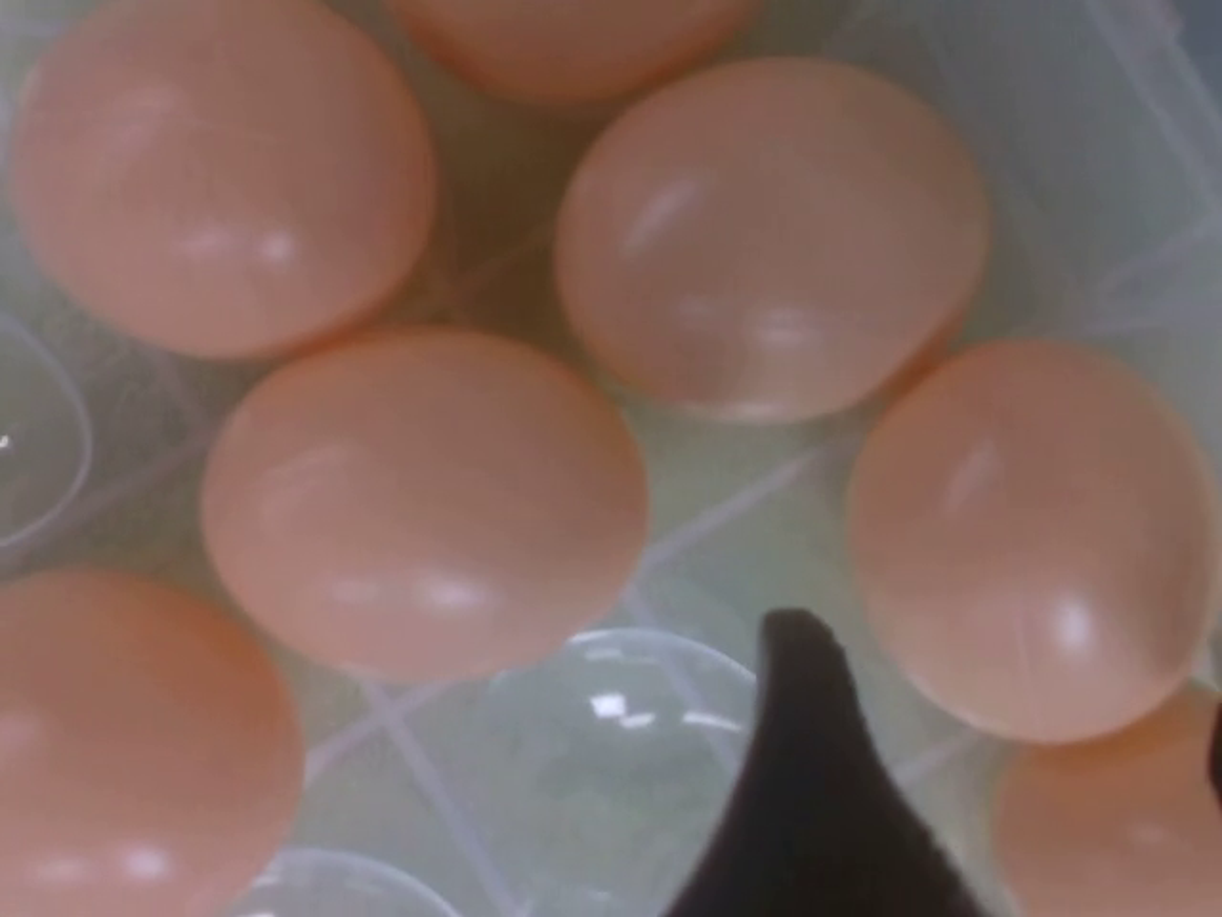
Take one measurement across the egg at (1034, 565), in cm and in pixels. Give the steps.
Actual size ≈ 5.3 cm
Opposite edges: (1034, 341), (1034, 742)
Apparent size = 742 - 341 = 401 px
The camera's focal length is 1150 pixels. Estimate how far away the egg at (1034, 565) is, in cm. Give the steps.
Depth = focal length × actual size / apparent size = 1150 × 5.3 / 401 = 15.2 cm
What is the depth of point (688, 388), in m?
0.145
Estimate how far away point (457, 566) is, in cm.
13.7
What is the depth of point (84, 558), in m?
0.174
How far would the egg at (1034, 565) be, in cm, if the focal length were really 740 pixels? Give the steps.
Depth = focal length × actual size / apparent size = 740 × 5.3 / 401 = 9.8 cm
